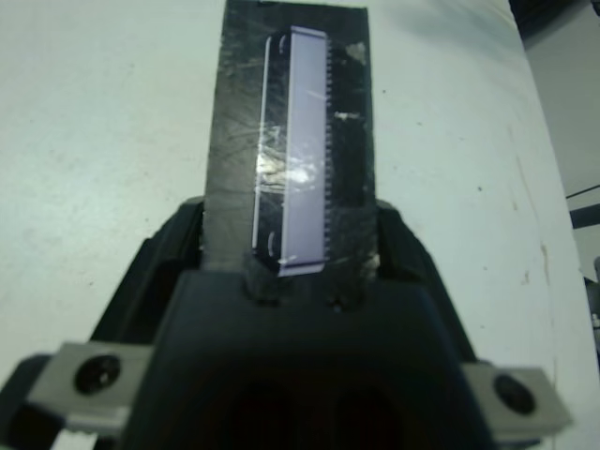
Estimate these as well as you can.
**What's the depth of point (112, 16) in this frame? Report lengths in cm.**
14.3 cm

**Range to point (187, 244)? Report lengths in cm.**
8.0 cm

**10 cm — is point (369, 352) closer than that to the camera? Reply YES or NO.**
YES

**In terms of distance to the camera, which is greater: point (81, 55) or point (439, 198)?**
point (439, 198)

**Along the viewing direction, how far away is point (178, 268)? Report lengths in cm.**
7.6 cm

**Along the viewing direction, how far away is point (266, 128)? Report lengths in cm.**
8.7 cm

